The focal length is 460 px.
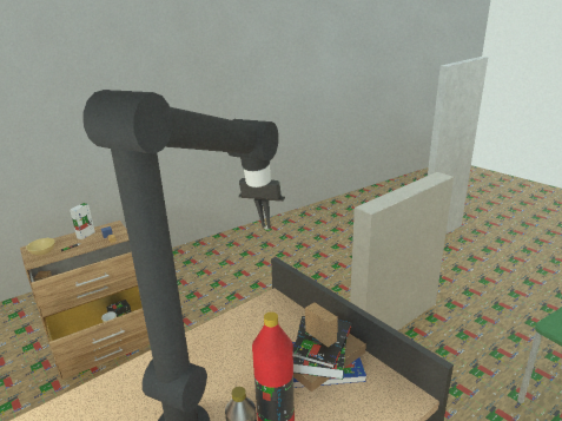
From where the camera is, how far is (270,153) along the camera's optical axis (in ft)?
3.729

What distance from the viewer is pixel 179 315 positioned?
89.5 centimetres

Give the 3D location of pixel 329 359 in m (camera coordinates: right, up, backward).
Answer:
(0.119, -0.369, -1.136)

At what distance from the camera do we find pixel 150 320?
87.0 centimetres

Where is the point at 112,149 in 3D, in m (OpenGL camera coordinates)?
(-0.273, 0.099, -0.730)

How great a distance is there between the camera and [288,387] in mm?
996

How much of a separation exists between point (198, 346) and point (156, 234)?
0.636 metres

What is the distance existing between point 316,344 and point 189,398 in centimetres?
37.1

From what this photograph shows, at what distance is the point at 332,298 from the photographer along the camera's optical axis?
1.338m

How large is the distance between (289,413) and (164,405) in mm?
279

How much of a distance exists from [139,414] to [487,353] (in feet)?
6.950

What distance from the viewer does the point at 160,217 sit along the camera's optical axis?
0.793 m

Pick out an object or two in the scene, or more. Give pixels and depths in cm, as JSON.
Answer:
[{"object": "box", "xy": [321, 324], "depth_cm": 116.6}, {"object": "bottle", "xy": [273, 377], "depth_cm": 96.7}]

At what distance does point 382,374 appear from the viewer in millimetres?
1212

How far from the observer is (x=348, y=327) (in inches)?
48.89
